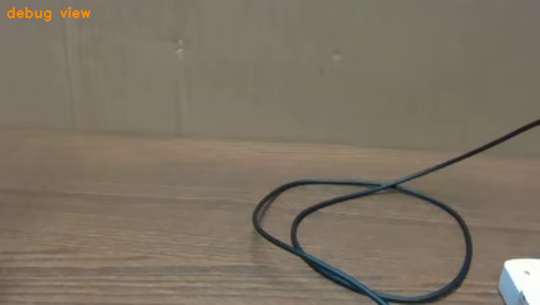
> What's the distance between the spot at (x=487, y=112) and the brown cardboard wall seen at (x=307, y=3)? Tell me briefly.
~25.0 centimeters
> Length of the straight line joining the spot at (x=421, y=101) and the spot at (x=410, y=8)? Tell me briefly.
Roughly 11.1 centimeters.
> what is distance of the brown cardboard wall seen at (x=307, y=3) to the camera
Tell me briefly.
57.1 centimeters from the camera.
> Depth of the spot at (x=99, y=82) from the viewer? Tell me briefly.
Depth: 63.3 centimeters.
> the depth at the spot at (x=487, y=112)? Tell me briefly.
About 59.8 centimeters.
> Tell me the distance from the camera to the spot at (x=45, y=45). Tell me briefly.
Estimated at 62.1 centimeters.
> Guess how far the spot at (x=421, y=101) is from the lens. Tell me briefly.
Around 60.1 centimeters.
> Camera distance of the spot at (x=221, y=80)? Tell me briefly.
Roughly 61.6 centimeters.
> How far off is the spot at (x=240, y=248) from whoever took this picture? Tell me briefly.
Close to 42.9 centimeters.
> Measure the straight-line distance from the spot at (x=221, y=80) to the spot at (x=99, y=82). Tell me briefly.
Just about 15.9 centimeters.
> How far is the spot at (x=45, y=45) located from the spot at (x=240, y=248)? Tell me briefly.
approx 39.1 centimeters
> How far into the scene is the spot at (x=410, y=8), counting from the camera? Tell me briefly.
About 56.1 centimeters.
